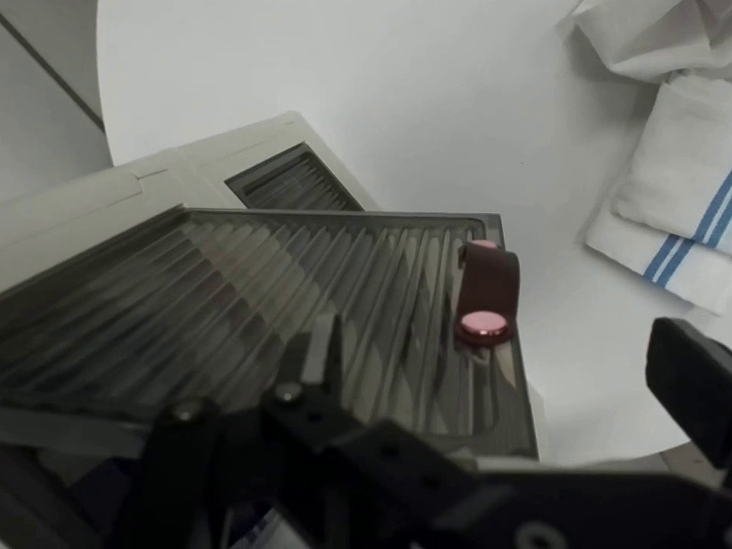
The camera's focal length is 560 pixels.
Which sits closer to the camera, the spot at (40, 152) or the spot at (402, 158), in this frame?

the spot at (402, 158)

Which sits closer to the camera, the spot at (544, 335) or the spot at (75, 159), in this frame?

the spot at (544, 335)

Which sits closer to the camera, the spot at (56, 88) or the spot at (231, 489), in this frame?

the spot at (231, 489)

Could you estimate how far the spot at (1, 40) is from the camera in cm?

about 83 cm

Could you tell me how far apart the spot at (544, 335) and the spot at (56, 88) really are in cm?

about 79 cm

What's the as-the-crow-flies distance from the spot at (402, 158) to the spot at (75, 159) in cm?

about 49 cm

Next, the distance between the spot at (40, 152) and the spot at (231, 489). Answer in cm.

about 80 cm

